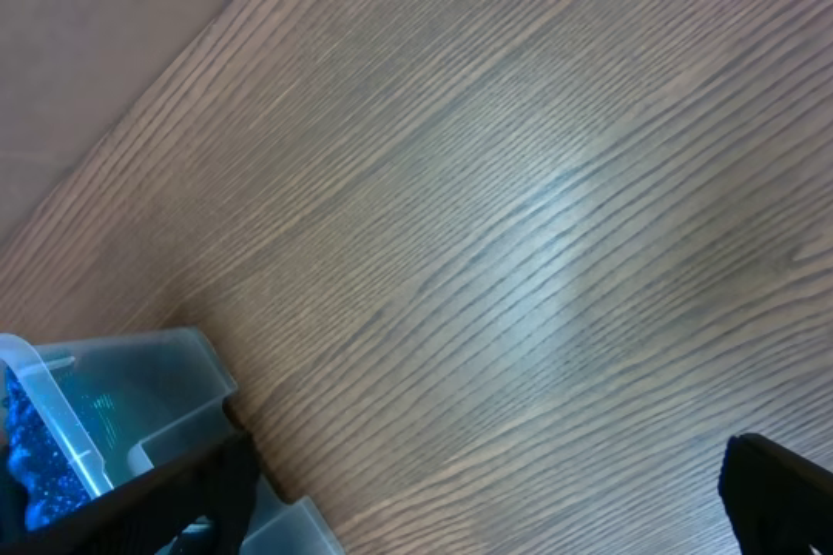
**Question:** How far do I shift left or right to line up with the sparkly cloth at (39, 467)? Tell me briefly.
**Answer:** About 27.6cm left, I think.

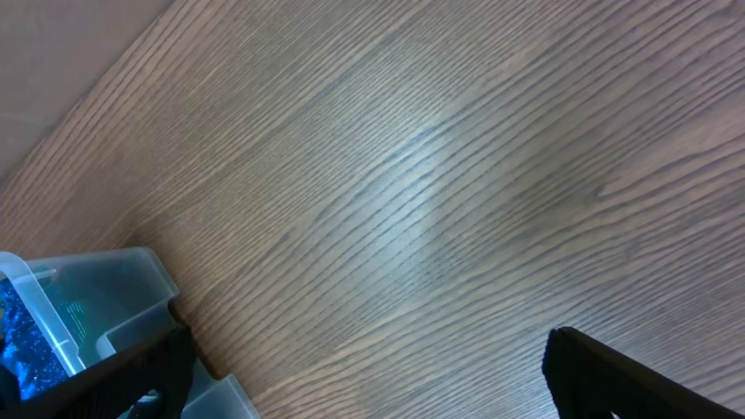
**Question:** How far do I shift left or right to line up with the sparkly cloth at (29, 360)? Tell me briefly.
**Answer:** About 27.7cm left, I think.

